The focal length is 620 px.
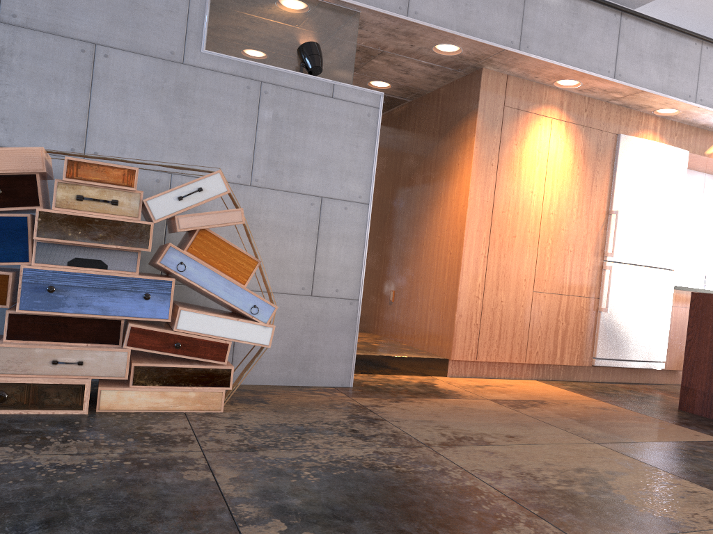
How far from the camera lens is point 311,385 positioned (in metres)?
4.35

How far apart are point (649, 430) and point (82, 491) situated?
3.43 m

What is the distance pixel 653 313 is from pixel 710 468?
10.6ft

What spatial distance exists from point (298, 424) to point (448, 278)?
8.60ft

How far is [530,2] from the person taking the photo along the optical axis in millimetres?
4922

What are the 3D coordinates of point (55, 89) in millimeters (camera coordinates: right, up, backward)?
(-1916, 1119, -3606)

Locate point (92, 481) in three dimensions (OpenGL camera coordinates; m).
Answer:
(-1.03, -0.71, -2.18)

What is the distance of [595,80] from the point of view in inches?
211

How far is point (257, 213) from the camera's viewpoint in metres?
4.13

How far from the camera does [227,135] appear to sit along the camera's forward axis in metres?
4.02

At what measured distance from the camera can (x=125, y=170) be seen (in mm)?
3066

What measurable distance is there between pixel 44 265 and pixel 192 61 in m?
1.65

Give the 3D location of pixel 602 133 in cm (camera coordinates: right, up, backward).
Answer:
(211, 142, -592)

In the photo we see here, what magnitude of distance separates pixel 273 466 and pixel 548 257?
12.8ft

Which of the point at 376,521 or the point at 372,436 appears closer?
the point at 376,521

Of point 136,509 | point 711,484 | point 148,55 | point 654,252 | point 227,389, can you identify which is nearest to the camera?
point 136,509

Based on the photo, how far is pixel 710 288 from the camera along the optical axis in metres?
7.77

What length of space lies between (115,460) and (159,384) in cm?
83

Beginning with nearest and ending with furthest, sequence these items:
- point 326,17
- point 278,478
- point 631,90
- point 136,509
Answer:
1. point 136,509
2. point 278,478
3. point 326,17
4. point 631,90

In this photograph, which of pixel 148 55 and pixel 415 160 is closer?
pixel 148 55

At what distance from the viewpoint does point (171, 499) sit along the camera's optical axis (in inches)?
82.5

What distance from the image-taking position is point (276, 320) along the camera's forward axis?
166 inches

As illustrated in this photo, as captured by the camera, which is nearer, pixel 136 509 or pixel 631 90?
pixel 136 509
